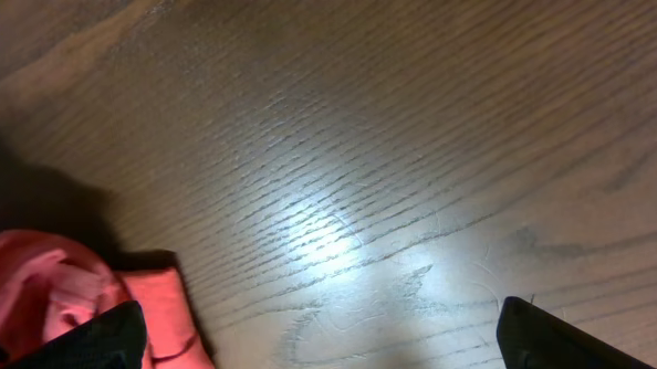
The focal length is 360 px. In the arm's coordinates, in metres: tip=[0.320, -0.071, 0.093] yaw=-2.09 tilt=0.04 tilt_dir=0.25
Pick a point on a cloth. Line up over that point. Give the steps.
Cloth: at (42, 283)
Going straight down, the gripper lands at: (325, 186)
Offset right in the picture ≈ -0.152 m
Offset up in the picture ≈ -0.049 m
Picture right, in the arm's axes = (cos(yaw), sin(yaw)) = (cos(-2.09), sin(-2.09)) = (-0.496, -0.868)
Picture up, in the arm's axes = (-sin(yaw), cos(yaw)) = (0.868, -0.496)
Move = offset right × picture right + offset up × picture up = -0.152 × (-0.496, -0.868) + (-0.049) × (0.868, -0.496) = (0.033, 0.156) m
Target = tip + move = (0.320, -0.071) + (0.033, 0.156) = (0.353, 0.085) m
Length of the move = √(0.033² + 0.156²) = 0.159 m
Lined up to begin with (within 0.02 m)? 0.159 ≥ 0.02, so no
